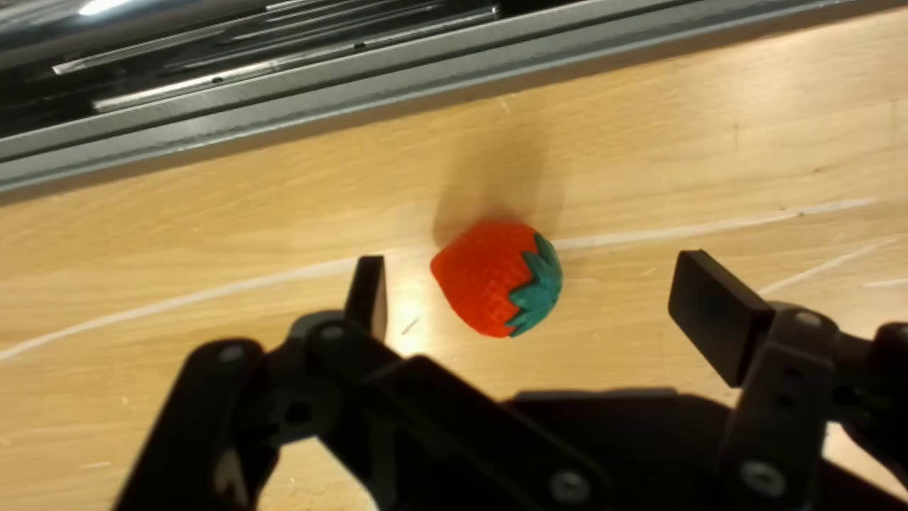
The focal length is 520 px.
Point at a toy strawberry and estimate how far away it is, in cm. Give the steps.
Position in the image: (496, 268)
Edges: (467, 230), (537, 323)
Apparent span = sqrt((537 - 467)^2 + (323 - 230)^2) = 116 px
True span: about 4.1 cm
Depth = focal length * true span / apparent span = 520 * 4.1 / 116 = 18.4 cm
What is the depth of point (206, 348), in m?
0.103
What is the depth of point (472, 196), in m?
0.196
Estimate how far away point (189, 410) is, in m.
0.086
